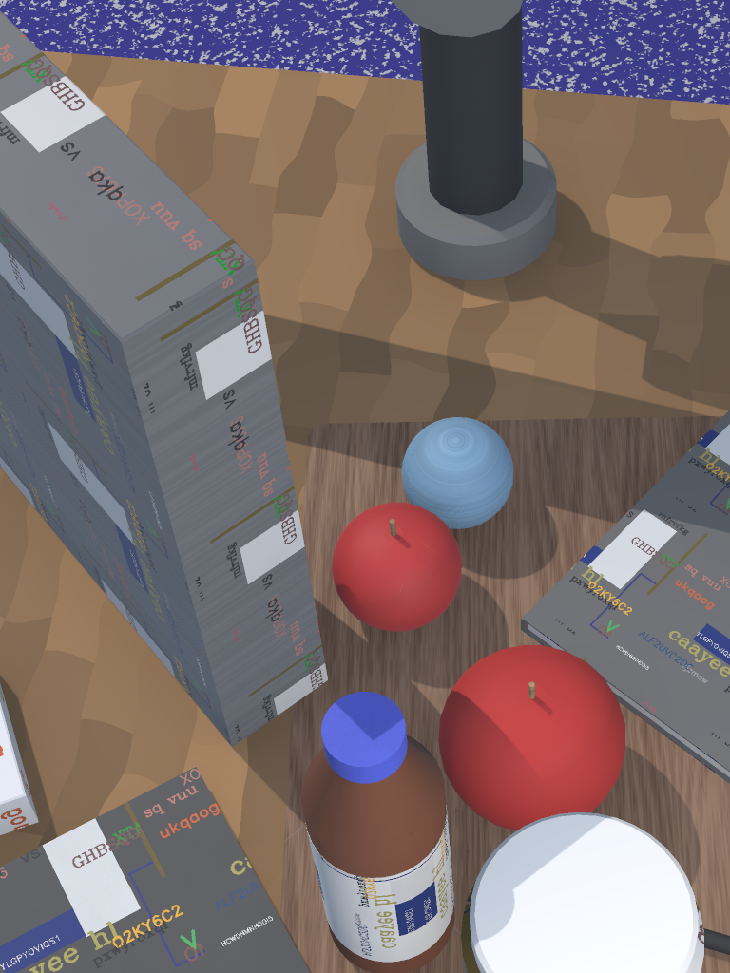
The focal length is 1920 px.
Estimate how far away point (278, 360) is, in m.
0.998
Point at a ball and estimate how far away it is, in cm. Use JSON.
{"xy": [458, 471], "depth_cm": 88.9}
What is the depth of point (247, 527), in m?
0.757
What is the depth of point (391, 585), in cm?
85.8
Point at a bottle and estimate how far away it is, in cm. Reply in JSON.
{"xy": [379, 837], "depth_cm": 70.3}
